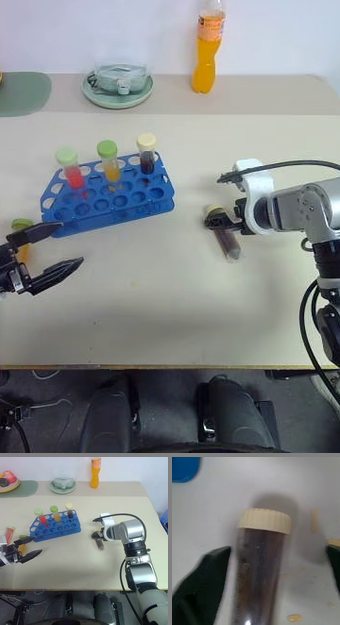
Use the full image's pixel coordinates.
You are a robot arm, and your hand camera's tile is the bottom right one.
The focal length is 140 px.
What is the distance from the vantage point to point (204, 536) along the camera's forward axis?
0.12 meters

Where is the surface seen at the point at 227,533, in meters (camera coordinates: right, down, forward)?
(-0.022, -0.005, 0.112)

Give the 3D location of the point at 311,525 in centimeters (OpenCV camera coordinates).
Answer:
(4.0, -1.1, 10.1)

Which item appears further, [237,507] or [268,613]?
[237,507]

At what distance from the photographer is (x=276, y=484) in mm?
106

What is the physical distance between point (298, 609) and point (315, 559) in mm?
37

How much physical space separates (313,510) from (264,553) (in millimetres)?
49

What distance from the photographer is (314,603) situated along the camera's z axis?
95 mm

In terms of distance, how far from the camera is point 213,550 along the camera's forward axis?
0.09m

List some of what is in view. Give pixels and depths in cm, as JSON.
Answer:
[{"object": "brown-filled tube", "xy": [256, 580], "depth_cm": 8.7}]

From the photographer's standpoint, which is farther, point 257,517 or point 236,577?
point 236,577

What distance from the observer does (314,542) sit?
0.10 m

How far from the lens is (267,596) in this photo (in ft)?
0.29

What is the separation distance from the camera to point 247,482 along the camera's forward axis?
4.36 inches

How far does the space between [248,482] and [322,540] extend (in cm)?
7.0

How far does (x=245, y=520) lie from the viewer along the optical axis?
91mm
